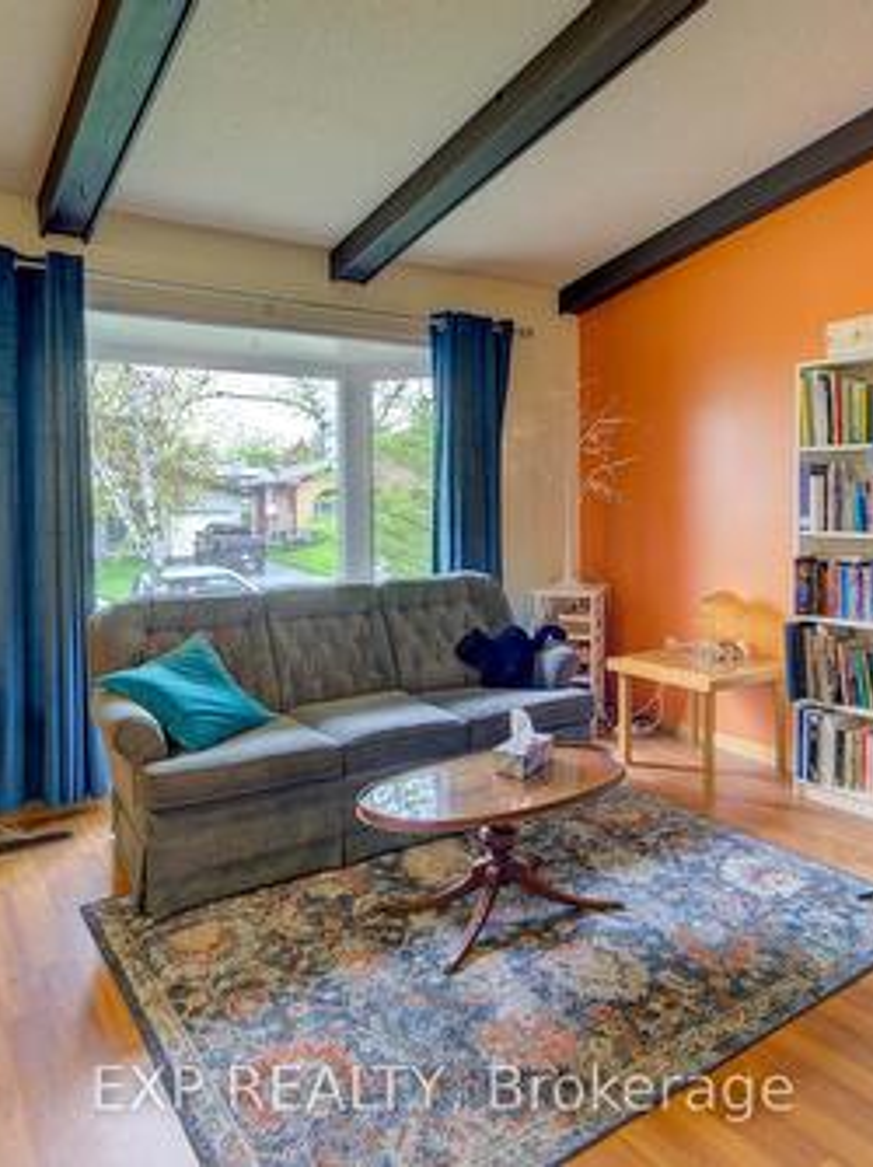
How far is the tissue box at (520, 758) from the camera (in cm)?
255.7
